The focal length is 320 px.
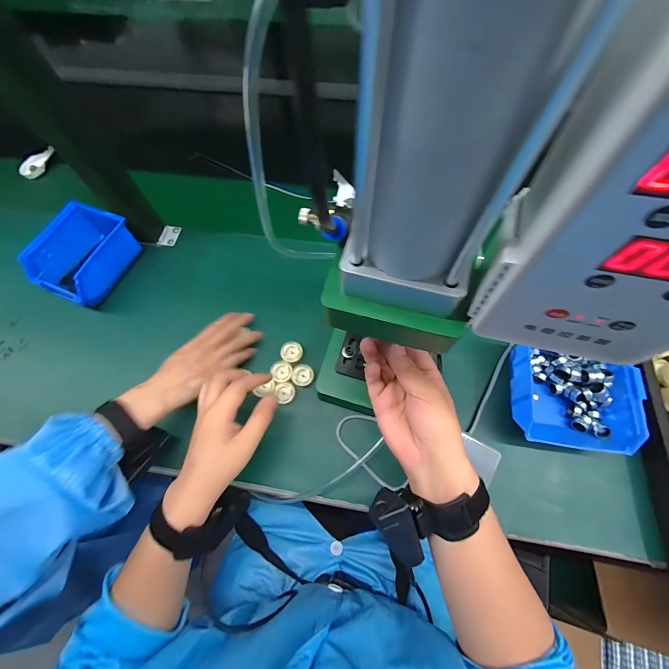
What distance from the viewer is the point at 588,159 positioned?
0.091 m

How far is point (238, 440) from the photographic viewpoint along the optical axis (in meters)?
0.341

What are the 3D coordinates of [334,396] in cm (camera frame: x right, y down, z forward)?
(0.0, 8.0, 41.9)

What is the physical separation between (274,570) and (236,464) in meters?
0.266

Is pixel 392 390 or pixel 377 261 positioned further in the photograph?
pixel 392 390

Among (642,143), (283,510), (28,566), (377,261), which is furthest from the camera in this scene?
(283,510)

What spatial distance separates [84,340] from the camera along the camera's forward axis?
1.702 ft

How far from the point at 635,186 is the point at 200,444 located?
363 millimetres

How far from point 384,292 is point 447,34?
0.135 meters

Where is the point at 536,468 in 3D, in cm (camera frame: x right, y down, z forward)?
(25.6, 17.0, 40.8)

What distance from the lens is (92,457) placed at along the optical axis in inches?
12.68

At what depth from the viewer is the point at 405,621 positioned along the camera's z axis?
0.363 metres

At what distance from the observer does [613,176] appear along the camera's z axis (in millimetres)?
91

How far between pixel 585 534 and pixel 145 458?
53.1 centimetres

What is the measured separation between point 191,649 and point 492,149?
1.514 feet

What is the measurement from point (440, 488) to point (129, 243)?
563 mm

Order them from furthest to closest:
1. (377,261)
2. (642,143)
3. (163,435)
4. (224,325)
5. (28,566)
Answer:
(224,325)
(163,435)
(28,566)
(377,261)
(642,143)

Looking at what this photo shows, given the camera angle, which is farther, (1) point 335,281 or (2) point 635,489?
(2) point 635,489

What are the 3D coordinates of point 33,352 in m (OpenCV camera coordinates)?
(-0.470, 0.028, 0.502)

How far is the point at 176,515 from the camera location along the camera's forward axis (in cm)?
31.6

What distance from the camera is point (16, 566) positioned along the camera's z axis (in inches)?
10.69

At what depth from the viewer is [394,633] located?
337mm

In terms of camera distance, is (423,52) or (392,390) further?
(392,390)
